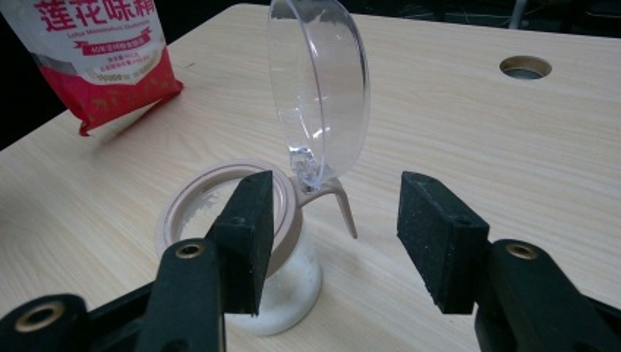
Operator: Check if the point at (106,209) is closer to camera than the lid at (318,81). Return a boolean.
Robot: false
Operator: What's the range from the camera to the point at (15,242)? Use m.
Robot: around 0.313 metres
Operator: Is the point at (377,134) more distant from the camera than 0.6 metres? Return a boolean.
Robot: false
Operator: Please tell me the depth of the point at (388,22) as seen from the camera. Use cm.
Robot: around 47.9 centimetres
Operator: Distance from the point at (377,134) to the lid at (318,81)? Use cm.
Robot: around 23.3 centimetres
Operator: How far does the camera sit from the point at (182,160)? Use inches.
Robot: around 13.8 inches
